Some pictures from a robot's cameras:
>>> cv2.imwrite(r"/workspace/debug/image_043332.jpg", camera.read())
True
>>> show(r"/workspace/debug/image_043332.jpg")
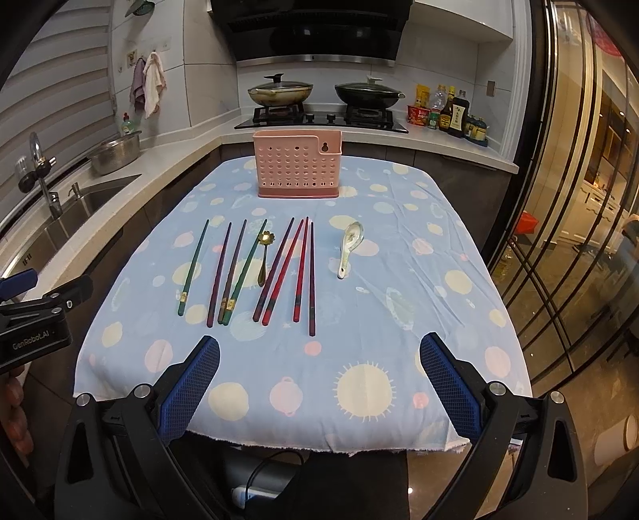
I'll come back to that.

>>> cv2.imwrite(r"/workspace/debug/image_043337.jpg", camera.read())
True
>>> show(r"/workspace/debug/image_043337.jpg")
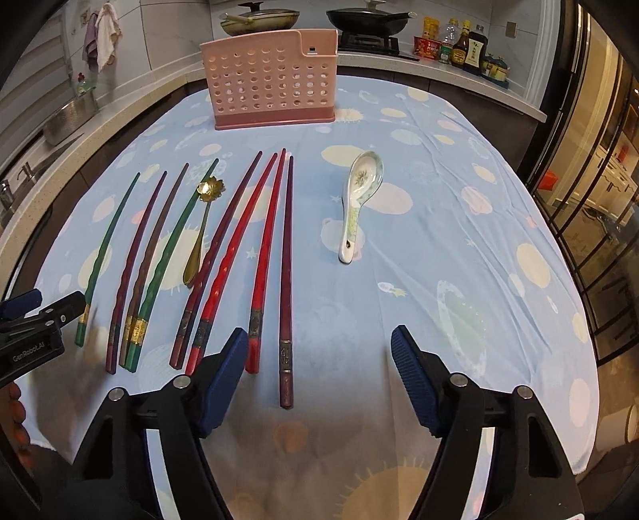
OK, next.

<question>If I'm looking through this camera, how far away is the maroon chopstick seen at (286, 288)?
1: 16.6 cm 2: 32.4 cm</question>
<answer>1</answer>
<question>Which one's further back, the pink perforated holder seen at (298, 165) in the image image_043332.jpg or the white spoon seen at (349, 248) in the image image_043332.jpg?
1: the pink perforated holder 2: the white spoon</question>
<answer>1</answer>
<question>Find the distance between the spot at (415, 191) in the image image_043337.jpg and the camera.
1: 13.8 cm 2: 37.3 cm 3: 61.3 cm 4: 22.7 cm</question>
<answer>4</answer>
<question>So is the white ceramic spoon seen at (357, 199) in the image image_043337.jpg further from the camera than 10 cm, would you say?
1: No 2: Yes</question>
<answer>2</answer>
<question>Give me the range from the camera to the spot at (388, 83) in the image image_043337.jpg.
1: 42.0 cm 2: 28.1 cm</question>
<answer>1</answer>
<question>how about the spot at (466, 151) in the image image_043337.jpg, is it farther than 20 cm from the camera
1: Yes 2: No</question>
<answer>1</answer>
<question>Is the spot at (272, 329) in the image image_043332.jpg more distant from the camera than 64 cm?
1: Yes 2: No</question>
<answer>2</answer>
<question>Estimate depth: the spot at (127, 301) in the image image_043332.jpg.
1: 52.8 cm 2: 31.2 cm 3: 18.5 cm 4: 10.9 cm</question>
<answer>2</answer>
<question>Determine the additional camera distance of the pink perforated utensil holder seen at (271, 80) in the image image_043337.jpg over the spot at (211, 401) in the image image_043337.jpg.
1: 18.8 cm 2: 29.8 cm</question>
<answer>1</answer>
